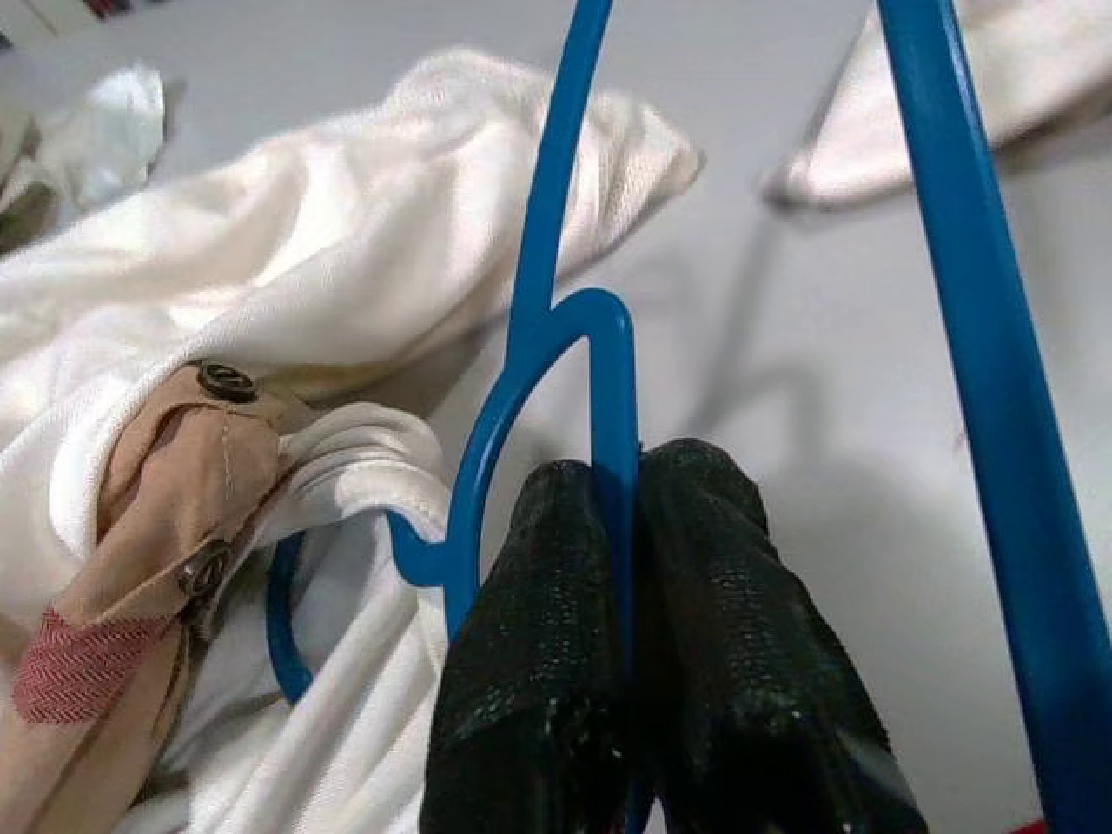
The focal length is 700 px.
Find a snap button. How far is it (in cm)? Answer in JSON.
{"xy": [221, 381], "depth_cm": 14.1}
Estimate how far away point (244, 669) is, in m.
0.153
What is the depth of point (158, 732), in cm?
13.4
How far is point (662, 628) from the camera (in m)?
0.069
